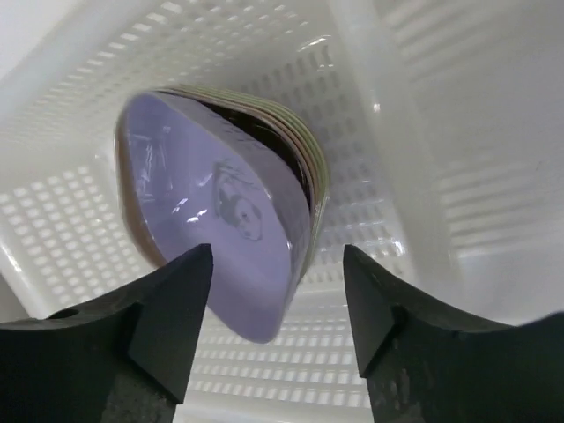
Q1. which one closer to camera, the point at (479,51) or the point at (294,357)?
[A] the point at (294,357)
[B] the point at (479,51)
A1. B

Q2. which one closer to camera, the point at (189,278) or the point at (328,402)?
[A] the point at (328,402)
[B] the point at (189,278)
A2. B

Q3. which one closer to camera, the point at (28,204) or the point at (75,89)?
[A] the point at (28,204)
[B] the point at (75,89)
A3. B

